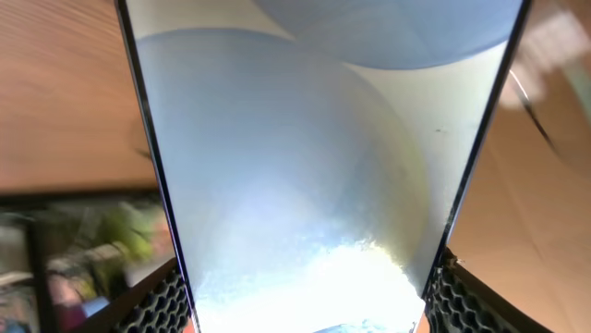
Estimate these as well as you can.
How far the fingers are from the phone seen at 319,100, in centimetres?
5.5 centimetres

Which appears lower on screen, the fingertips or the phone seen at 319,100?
the fingertips

